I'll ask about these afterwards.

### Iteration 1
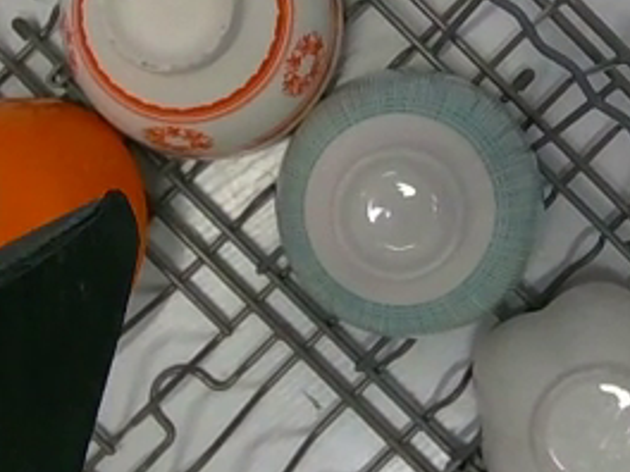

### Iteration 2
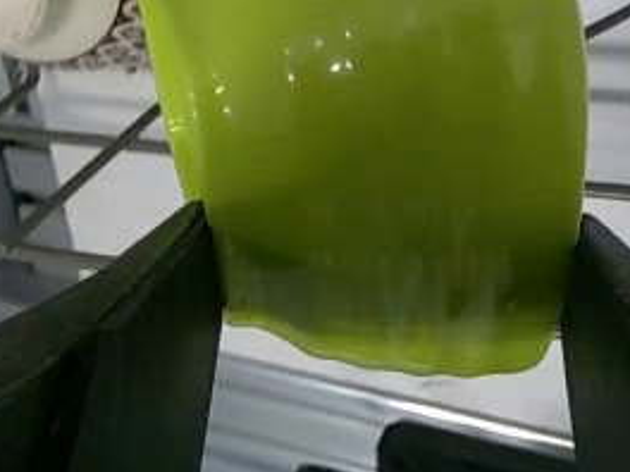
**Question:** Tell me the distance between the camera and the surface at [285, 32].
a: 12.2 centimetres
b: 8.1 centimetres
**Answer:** a

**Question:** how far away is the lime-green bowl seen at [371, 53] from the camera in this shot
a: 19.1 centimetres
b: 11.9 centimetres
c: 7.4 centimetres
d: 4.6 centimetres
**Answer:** b

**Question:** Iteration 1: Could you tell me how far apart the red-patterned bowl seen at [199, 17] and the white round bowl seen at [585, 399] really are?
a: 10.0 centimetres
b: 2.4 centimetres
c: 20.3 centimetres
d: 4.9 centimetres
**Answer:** c

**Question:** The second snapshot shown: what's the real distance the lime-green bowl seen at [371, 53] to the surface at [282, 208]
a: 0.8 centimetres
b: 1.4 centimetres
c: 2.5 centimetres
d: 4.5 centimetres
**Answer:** c

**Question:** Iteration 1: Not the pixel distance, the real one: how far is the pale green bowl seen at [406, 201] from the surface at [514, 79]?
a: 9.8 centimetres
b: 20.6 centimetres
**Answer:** a

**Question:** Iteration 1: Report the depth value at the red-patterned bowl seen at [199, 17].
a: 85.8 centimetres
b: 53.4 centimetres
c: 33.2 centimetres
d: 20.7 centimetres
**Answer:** c

